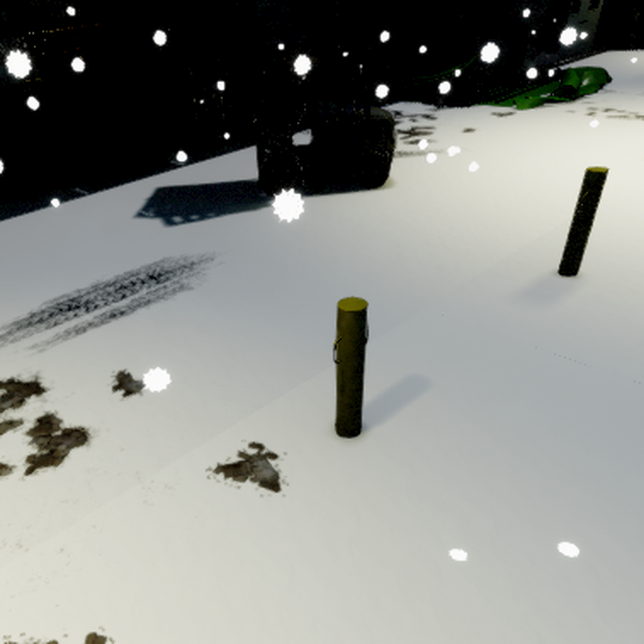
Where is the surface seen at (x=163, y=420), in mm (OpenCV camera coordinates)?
(-1469, 911, 4820)

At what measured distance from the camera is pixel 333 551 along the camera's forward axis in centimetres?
342

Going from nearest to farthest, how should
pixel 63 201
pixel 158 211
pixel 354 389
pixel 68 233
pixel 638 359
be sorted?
pixel 354 389, pixel 638 359, pixel 68 233, pixel 158 211, pixel 63 201

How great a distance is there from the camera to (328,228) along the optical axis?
359 inches

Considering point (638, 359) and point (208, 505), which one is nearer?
point (208, 505)

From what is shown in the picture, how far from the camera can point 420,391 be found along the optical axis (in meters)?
4.97

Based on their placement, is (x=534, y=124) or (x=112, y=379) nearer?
(x=112, y=379)

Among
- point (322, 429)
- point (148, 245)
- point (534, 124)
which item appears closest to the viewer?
point (322, 429)

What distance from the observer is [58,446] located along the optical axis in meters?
4.51

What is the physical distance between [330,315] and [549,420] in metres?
2.76

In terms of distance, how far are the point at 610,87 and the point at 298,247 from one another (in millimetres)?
13981

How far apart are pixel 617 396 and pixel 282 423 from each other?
2.79m

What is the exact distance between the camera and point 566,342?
5.66m

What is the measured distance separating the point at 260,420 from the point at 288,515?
3.62 ft

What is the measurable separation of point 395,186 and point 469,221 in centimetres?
226

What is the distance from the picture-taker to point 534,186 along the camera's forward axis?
10.5 m

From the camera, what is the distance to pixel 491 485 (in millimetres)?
3948

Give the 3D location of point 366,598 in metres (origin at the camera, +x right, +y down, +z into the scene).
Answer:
(0.27, 1.66, 3.10)

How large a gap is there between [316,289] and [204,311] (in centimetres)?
147

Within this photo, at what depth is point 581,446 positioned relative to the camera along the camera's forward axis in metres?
4.32

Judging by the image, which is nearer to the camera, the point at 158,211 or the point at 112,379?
the point at 112,379

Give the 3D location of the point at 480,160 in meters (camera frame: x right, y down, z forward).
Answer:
(3.06, -3.13, 12.13)

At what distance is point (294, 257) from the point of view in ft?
26.7
